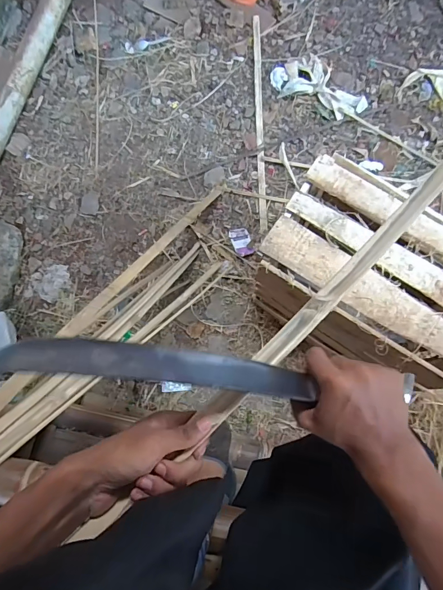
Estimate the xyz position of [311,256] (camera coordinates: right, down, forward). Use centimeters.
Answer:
(19.8, -8.4, 83.4)

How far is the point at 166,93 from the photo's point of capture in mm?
1424

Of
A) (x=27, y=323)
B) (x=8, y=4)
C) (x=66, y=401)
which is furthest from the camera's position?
(x=8, y=4)

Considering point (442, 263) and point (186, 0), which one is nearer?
point (442, 263)

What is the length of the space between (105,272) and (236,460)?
732 millimetres

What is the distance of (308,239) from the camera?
842 millimetres

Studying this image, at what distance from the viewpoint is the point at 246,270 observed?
1250 millimetres

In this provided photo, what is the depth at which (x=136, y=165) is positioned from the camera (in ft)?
4.450

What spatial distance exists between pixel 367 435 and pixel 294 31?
1.637m

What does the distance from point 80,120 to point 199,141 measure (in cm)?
45.0

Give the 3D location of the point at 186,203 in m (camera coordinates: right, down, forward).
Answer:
(-0.121, -0.316, 1.315)

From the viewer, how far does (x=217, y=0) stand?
152.9cm

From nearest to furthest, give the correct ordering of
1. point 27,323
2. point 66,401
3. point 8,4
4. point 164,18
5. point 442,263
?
point 66,401, point 442,263, point 27,323, point 8,4, point 164,18

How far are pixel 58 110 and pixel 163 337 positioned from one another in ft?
3.143

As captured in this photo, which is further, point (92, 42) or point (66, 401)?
point (92, 42)

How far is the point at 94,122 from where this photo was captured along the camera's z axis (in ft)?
4.597

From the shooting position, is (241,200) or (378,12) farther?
(378,12)

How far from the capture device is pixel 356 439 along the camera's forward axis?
0.344m

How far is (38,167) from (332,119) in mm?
1077

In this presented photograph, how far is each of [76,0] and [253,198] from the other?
1073mm

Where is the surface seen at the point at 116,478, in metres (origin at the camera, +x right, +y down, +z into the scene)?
(-0.087, 0.152, 0.315)

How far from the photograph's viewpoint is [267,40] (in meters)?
1.480

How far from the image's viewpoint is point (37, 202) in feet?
4.396
